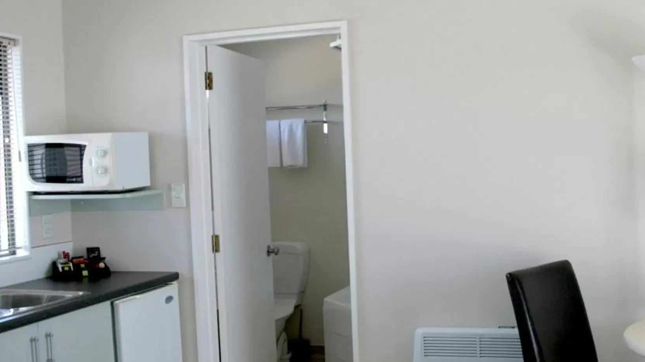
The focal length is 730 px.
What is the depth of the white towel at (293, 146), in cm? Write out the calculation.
Edges: (292, 119), (294, 167)
Physical size ≈ 32.3 cm
Apparent size = √((294 − 292)² + (167 − 119)²) = 48 px
Depth = focal length × physical size / apparent size = 730 × 32.3 / 48 = 491.2 cm
